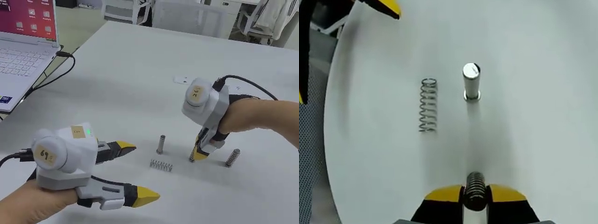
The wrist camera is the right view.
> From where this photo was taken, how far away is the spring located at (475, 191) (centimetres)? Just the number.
10.2
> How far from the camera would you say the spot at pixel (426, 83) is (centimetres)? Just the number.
15.8
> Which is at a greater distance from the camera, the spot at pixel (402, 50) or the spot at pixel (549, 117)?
spot at pixel (402, 50)
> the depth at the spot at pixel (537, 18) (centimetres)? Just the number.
15.8
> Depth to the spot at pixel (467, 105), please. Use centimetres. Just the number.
14.8
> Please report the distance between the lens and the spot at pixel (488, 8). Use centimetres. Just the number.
16.9
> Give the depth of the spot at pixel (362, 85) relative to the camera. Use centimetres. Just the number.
17.1
